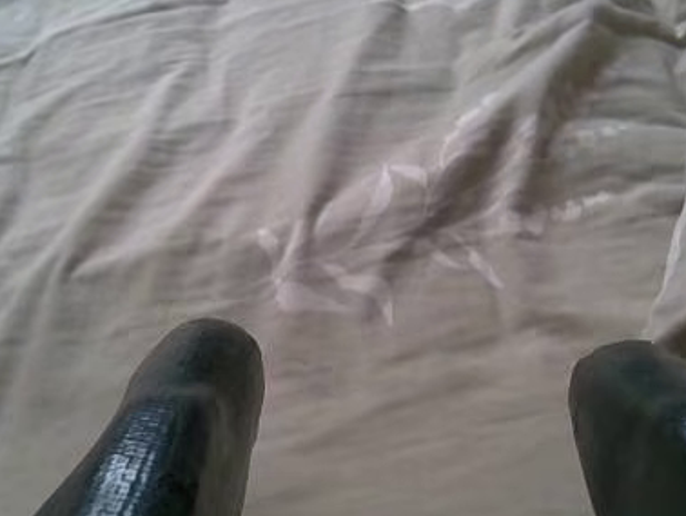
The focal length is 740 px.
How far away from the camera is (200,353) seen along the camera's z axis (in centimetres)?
8.7

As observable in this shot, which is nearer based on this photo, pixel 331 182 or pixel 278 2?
pixel 331 182

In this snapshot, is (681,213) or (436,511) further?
(681,213)

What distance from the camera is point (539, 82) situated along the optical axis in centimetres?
42.1

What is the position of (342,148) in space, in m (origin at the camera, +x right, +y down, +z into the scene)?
(0.000, -0.063, 0.435)

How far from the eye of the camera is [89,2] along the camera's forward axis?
1.889 feet

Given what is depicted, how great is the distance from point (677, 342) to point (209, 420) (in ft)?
0.78

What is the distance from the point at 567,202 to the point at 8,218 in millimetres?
331

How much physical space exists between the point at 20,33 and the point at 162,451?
58.2 centimetres

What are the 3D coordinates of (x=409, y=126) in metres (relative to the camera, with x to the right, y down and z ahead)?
(0.040, -0.077, 0.437)

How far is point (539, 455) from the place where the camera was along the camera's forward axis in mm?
309

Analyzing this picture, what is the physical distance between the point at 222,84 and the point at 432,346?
0.24 m

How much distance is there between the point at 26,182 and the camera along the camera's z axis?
0.47m

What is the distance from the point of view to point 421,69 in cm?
46.8

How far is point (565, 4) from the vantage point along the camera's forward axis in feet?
1.54

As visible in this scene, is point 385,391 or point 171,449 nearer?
point 171,449

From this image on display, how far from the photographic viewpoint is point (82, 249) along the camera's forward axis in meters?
0.43

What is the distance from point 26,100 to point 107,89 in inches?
2.38

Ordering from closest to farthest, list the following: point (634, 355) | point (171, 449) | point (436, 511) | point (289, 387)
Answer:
point (171, 449) → point (634, 355) → point (436, 511) → point (289, 387)

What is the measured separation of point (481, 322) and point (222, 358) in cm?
27.9

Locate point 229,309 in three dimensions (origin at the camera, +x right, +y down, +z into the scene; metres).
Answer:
(-0.059, 0.028, 0.384)

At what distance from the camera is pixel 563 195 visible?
387 millimetres

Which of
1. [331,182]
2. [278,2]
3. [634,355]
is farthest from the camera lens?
[278,2]
